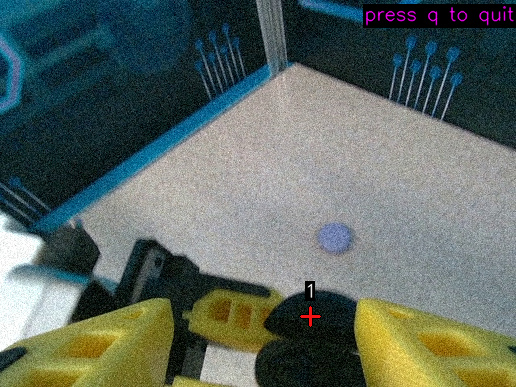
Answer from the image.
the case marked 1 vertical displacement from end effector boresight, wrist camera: 34 mm down.
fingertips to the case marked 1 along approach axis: 31 mm.
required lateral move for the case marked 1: Right.
